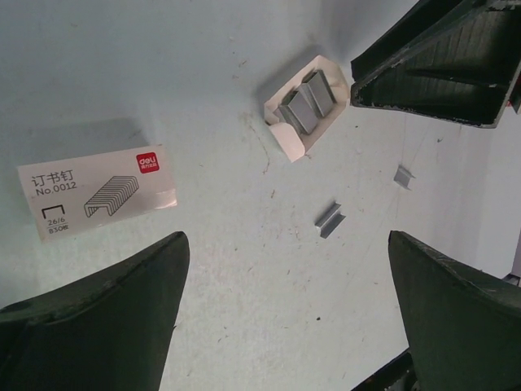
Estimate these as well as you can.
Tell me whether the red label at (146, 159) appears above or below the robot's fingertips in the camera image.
above
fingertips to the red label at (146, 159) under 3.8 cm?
no
